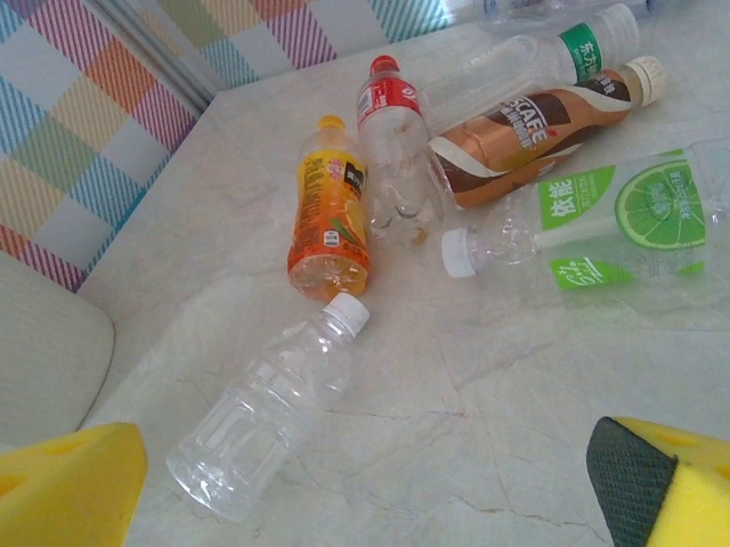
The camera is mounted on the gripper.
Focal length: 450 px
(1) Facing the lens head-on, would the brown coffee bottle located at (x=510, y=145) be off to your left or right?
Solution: left
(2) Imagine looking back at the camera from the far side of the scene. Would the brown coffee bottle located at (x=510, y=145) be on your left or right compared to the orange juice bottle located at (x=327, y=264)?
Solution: left
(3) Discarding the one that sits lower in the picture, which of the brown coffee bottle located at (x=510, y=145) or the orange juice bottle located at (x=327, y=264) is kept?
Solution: the brown coffee bottle
